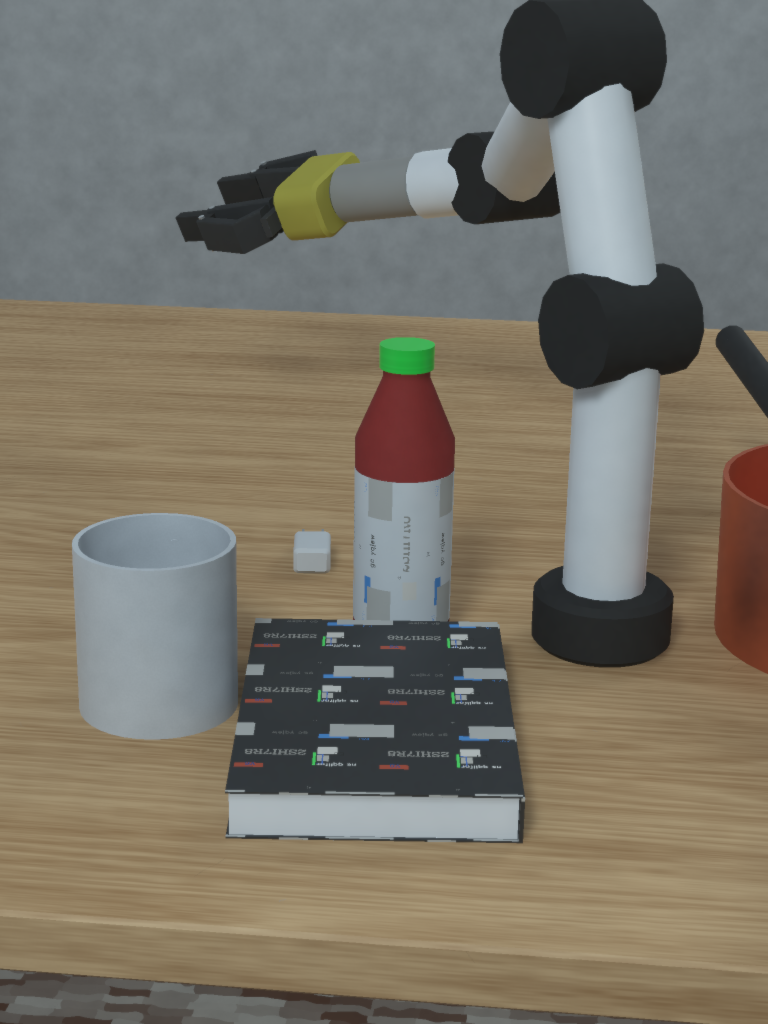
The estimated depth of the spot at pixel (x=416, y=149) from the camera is 409.8 cm.
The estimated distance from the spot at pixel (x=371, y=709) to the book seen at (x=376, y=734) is 2.7 cm.
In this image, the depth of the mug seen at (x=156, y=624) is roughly 86.9 cm.
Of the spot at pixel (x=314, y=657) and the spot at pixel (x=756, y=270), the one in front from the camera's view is the spot at pixel (x=314, y=657).
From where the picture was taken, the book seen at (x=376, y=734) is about 84.7 cm away.
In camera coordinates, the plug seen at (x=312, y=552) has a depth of 109.9 cm.
